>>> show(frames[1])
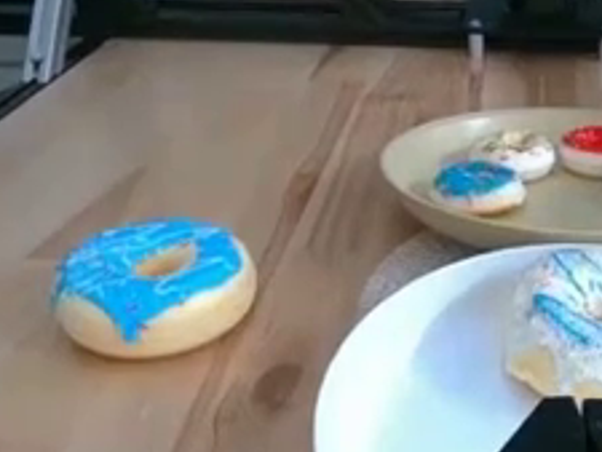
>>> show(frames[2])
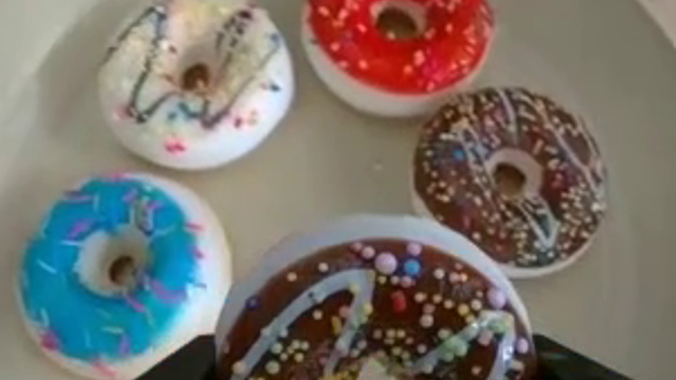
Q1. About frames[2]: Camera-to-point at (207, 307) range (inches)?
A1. 6 inches

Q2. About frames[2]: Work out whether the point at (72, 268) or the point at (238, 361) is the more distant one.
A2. the point at (72, 268)

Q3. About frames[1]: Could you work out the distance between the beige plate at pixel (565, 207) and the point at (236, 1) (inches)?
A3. 18 inches

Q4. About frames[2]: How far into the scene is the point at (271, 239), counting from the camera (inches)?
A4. 7 inches

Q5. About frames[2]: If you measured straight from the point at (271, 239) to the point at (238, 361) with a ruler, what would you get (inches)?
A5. 4 inches

